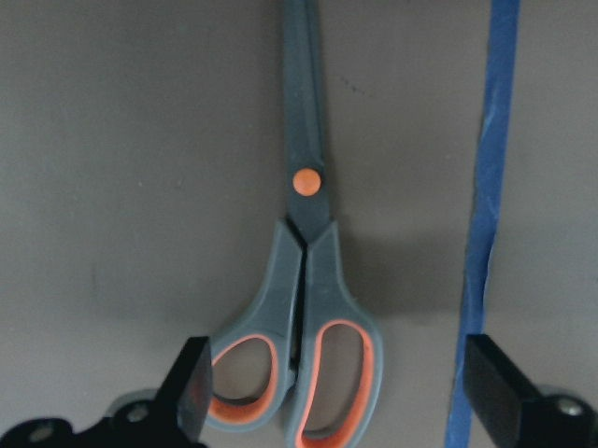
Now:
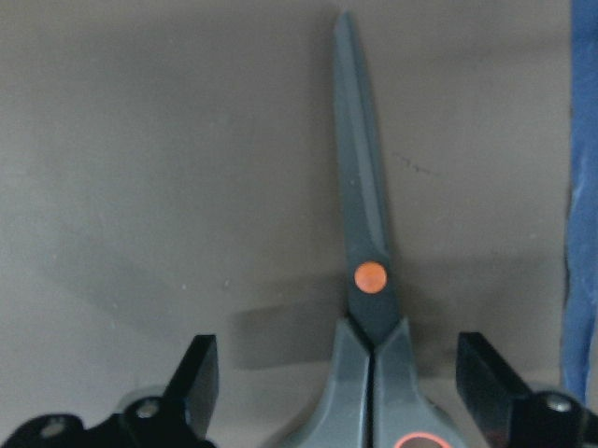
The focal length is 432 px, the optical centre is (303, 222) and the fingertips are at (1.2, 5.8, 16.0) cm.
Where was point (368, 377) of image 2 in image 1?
[300, 270]
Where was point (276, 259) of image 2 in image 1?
[225, 164]
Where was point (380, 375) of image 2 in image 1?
[310, 269]
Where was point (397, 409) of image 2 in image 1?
[323, 298]
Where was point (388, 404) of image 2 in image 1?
[315, 294]
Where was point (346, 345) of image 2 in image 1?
[282, 243]
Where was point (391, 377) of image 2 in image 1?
[320, 271]
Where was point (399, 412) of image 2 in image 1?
[325, 301]
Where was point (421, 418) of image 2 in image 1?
[343, 307]
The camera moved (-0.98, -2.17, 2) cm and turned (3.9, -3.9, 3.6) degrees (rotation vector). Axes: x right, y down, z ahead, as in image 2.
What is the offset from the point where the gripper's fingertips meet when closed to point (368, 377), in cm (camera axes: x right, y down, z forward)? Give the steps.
Match in image 1: (300, 270)
Lens distortion: small
Without the rotation = (300, 270) rotated by (-3.9, 3.9, -3.6) degrees = (334, 299)
Shift in y = 299 - 377 = -78 px
Pixels from centre = 299 - 222 = 77 px
Depth = (focal length × move down - pixels from centre × move ahead) / shift = (432 × (-2.17) - 77 × 2) / (-78) = (-937.44 - 154) / (-78) = -1091.44 / (-78) = 14.0 cm
Right of the camera = (x - centre x) × depth / focal length = (368 - 303) × 14.0 / 432 = 2.1 cm
Down from the camera = (y - centre y) × depth / focal length = (377 - 222) × 14.0 / 432 = 5.0 cm
Offset = (right, down, depth) - fingertips = (2.1, 5.0, 14.0) - (1.2, 5.8, 16.0) = (0.9, -0.8, -2.0) cm
Between the fingers? maybe
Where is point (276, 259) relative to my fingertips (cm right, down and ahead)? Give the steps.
Match in image 1: (225, 164)
Lens distortion: small
Without the rotation = (225, 164) rotated by (-3.9, 3.9, -3.6) degrees = (253, 198)
Shift in y = 198 - 259 = -61 px
Pixels from centre = 198 - 222 = -24 px
Depth = (focal length × move down - pixels from centre × move ahead) / shift = (432 × (-2.17) - (-24) × 2) / (-61) = (-937.44 - (-48)) / (-61) = -889.44 / (-61) = 14.6 cm
Right of the camera = (x - centre x) × depth / focal length = (276 - 303) × 14.6 / 432 = -0.9 cm
Down from the camera = (y - centre y) × depth / focal length = (259 - 222) × 14.6 / 432 = 1.3 cm
Offset = (right, down, depth) - fingertips = (-0.9, 1.3, 14.6) - (1.2, 5.8, 16.0) = (-2.1, -4.5, -1.4) cm
Between the fingers? no
